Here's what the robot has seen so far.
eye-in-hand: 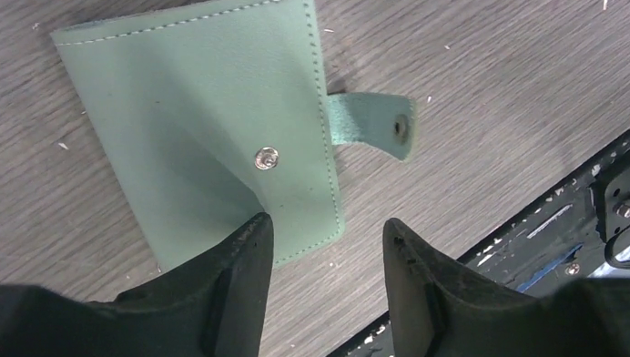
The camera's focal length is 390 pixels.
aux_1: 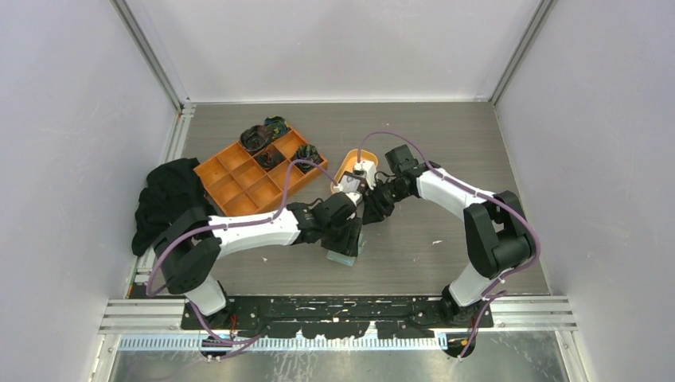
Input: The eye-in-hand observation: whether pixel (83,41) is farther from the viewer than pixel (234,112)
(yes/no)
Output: No.
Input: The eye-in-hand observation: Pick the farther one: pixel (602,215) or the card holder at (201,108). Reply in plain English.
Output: When pixel (602,215) and the card holder at (201,108) are compared by camera distance, the farther is pixel (602,215).
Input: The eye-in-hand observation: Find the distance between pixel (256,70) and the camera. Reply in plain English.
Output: Pixel (256,70) has a depth from the camera of 4.8 inches.
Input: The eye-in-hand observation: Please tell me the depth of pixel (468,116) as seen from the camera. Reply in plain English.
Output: From the lens, pixel (468,116) is about 7.4 inches away.
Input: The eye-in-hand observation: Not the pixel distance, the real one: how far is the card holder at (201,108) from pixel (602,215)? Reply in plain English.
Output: Measured in 3D, the distance from the card holder at (201,108) to pixel (602,215) is 11.0 inches.
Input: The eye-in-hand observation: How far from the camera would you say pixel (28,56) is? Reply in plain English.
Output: The distance between the lens and pixel (28,56) is 4.6 inches.
